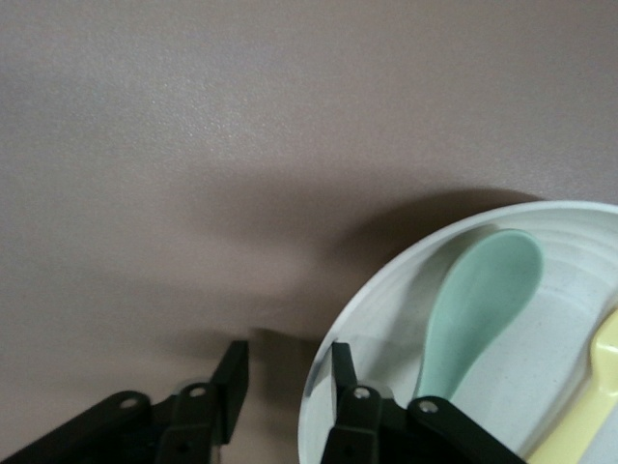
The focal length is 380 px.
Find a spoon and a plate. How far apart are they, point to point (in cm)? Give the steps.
Spoon: at (490, 284), depth ~ 15.5 cm
Plate: at (528, 376), depth ~ 17.5 cm
Gap across the image ~ 5.4 cm
Depth gap = 17.5 - 15.5 = 2.0 cm
Distance = sqrt(gap across the image**2 + depth gap**2) = sqrt(5.4**2 + 2.0**2) = 5.8 cm
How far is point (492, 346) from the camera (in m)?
0.17
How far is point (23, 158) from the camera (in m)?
0.15
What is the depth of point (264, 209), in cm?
15.5
